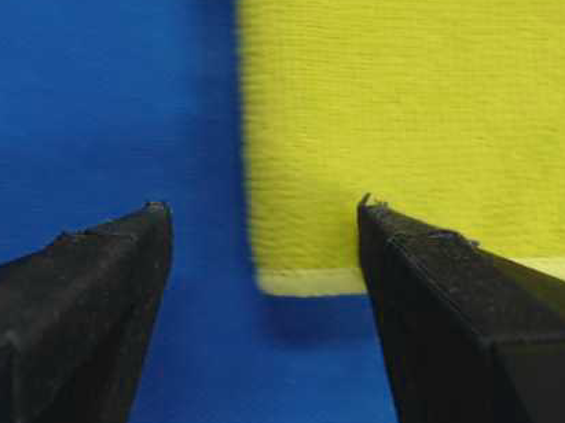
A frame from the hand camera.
1. At which pixel can you see the towel, and how far away, in mm? Answer 'skip' if you can't see it.
x=466, y=65, 162 mm
